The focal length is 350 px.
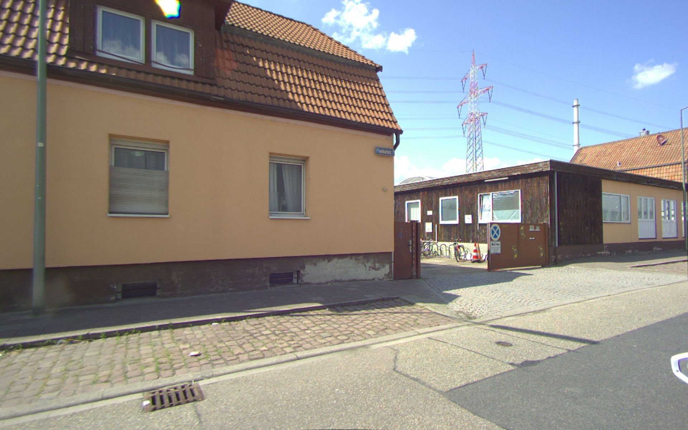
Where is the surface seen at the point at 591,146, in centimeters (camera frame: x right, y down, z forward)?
(2663, -741, 3847)

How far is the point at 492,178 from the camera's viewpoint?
16640mm

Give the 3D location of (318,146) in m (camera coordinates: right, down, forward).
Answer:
(-0.70, -1.71, 8.78)

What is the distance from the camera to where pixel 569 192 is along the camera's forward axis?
1545 centimetres

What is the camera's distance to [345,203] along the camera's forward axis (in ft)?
30.1

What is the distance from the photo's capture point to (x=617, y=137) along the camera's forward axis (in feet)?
122

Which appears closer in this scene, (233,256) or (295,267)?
(233,256)

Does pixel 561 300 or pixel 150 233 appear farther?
pixel 561 300

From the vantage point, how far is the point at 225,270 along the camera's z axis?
25.2 ft

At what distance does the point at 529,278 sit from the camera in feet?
33.0

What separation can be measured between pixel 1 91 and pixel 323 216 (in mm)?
6256

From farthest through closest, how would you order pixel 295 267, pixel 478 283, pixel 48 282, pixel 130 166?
pixel 478 283 > pixel 295 267 > pixel 130 166 > pixel 48 282

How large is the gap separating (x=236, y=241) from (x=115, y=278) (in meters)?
2.30

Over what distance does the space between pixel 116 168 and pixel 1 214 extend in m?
1.81

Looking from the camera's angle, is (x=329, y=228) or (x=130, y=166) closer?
(x=130, y=166)

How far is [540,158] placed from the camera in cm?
1449

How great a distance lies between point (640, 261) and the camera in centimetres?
1407

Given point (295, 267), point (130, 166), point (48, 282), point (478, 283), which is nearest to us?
point (48, 282)

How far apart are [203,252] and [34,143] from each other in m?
3.23

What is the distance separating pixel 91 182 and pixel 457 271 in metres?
10.2

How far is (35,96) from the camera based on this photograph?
5.72 metres

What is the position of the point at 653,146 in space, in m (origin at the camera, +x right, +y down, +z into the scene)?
(28.70, -6.38, 33.00)

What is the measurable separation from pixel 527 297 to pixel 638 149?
3646 cm
